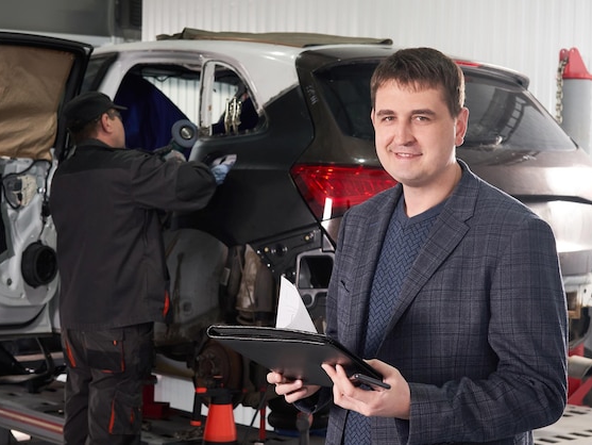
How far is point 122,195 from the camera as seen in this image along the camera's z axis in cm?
467

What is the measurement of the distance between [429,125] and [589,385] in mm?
4459

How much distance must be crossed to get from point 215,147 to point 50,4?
17.8 feet

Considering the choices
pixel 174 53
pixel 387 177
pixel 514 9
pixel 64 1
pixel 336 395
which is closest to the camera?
pixel 336 395

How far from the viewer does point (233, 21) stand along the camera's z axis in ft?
31.2

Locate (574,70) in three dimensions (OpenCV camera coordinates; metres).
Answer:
(1.76, -0.96, 6.65)

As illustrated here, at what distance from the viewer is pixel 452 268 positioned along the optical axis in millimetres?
1972

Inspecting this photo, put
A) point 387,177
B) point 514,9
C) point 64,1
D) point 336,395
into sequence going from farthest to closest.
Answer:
point 64,1, point 514,9, point 387,177, point 336,395

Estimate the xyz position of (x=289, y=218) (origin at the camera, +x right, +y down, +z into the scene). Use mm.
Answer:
(-26, -15, 4278)

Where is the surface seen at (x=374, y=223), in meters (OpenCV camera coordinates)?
(0.16, 0.00, 2.21)

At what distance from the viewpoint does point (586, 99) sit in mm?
6698

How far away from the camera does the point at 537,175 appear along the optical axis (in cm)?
446

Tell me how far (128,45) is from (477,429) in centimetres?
369

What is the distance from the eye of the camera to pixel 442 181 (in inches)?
81.6

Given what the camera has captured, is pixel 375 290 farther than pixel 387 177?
No

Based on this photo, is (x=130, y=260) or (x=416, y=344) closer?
(x=416, y=344)

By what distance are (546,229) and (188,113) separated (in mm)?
6331

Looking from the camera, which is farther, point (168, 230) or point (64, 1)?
point (64, 1)

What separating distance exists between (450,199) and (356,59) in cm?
243

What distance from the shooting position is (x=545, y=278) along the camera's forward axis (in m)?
1.93

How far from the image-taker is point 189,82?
7.53m

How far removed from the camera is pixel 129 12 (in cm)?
1023

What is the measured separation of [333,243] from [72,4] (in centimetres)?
644
